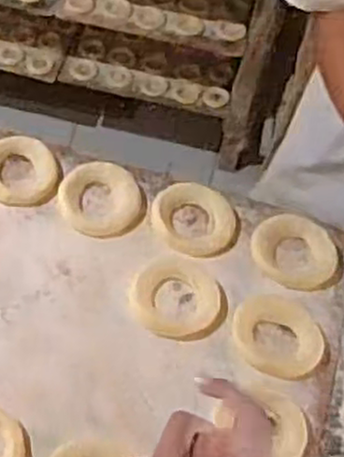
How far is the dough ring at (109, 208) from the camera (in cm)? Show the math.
Edge pixels: (57, 200), (144, 200)
Actual size ~ 9.0 cm
Size in pixels = 144 - 57 = 87 px
Focal length ~ 710 px
Distance = focal length * actual size / size in pixels = 710 * 9.0 / 87 = 73.4 cm
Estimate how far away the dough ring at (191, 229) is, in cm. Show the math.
Edge pixels: (150, 220), (238, 220)
Actual size ~ 9.0 cm
Size in pixels = 238 - 150 = 88 px
Distance = focal length * actual size / size in pixels = 710 * 9.0 / 88 = 72.6 cm
